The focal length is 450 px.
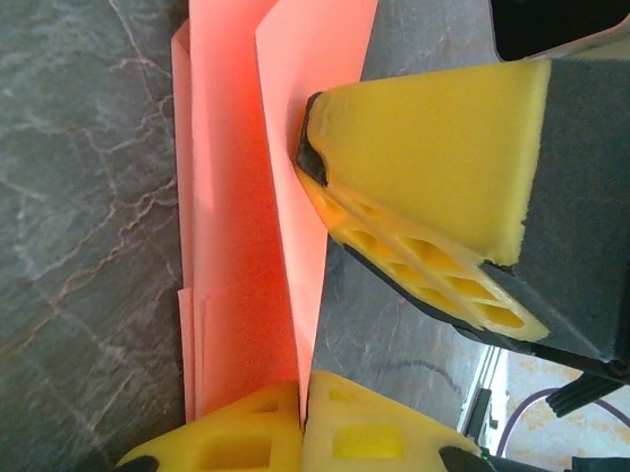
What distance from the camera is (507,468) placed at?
336 mm

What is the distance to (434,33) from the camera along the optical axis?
0.213 metres

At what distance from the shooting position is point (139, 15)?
0.067 meters

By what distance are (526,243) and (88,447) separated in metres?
0.072

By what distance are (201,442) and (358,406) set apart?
26mm

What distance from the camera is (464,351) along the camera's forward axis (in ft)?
1.078

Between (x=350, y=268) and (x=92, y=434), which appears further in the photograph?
(x=350, y=268)

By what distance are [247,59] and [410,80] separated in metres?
0.032

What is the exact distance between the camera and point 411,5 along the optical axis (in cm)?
18.1

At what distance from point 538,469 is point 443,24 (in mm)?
318

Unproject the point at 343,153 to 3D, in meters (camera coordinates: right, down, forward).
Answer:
(0.005, -0.014, 0.074)

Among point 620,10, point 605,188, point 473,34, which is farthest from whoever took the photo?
point 473,34

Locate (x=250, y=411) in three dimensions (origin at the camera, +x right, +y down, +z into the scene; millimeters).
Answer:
(-11, 30, 75)

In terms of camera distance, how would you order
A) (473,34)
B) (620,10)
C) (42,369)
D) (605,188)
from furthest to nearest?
(473,34)
(620,10)
(605,188)
(42,369)

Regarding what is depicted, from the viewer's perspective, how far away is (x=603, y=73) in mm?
77

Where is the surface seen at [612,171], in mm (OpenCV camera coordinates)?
(52, -11, 78)

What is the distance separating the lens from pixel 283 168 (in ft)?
0.262

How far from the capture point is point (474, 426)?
38.3 cm

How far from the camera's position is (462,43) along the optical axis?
0.881 feet

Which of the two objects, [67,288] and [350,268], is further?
[350,268]

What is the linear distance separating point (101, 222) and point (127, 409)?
0.098ft

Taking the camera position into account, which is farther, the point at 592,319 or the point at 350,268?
the point at 350,268
